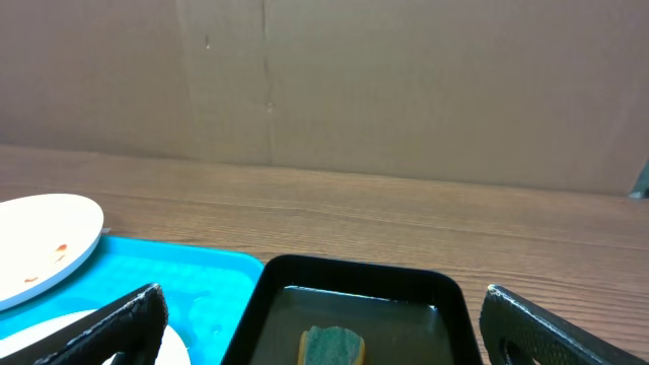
Which of the spot at (575, 349) and the spot at (164, 160) is at the greater distance from the camera?
=> The spot at (164, 160)
How far does the spot at (467, 203) lie from the point of view of this shot?
=> 547 mm
Check: the spot at (40, 323) nearer than 600 mm to camera? Yes or no?
=> Yes
So how far away from us is the spot at (510, 248) in this picture?
=> 431 mm
